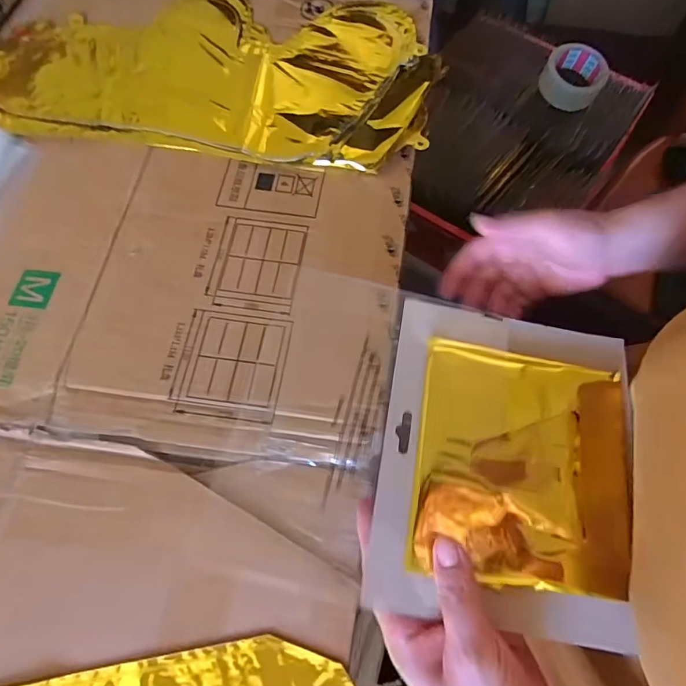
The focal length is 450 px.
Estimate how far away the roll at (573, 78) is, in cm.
75.7
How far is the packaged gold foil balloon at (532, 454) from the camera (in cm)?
29.1
